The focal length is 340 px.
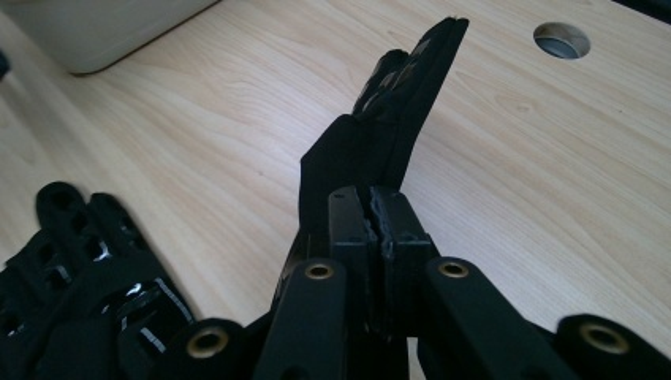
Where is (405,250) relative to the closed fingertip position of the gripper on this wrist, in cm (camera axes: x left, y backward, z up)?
(-0.7, 3.7, -0.5)

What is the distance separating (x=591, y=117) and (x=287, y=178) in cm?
25.1

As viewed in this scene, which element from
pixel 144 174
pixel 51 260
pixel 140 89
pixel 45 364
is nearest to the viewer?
pixel 45 364

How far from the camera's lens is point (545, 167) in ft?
0.839

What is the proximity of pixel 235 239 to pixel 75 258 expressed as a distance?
9.3 centimetres

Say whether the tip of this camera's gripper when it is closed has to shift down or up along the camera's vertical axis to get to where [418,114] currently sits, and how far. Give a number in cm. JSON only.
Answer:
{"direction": "up", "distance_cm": 3.6}

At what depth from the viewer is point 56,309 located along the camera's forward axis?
0.191 m

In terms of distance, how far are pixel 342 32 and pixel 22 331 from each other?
316 mm

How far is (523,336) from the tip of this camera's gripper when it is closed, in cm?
6.5

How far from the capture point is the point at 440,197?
24.3 cm

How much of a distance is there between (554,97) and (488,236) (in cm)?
14.9

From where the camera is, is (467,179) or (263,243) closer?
(263,243)

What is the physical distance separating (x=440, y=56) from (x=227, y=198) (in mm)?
169

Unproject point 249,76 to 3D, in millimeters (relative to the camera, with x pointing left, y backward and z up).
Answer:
(72, -291, 97)

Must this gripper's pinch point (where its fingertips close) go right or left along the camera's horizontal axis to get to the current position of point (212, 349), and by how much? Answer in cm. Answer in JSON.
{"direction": "left", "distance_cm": 2.9}

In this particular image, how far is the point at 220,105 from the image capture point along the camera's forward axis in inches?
10.92

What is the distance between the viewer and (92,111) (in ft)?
0.901

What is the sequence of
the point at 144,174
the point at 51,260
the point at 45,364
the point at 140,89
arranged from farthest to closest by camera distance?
1. the point at 140,89
2. the point at 144,174
3. the point at 51,260
4. the point at 45,364

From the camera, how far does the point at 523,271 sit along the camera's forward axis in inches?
8.63

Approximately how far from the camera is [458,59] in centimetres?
30.7

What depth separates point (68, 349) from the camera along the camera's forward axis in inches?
7.16

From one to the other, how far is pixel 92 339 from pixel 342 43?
0.286 m

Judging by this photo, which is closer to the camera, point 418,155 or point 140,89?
point 418,155

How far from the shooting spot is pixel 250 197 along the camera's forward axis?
24.1 centimetres

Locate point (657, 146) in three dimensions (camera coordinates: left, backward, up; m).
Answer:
(-0.252, -0.266, 0.035)

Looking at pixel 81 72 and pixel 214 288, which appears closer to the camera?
pixel 214 288

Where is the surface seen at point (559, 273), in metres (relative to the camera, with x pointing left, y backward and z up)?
(-0.145, -0.219, -0.053)
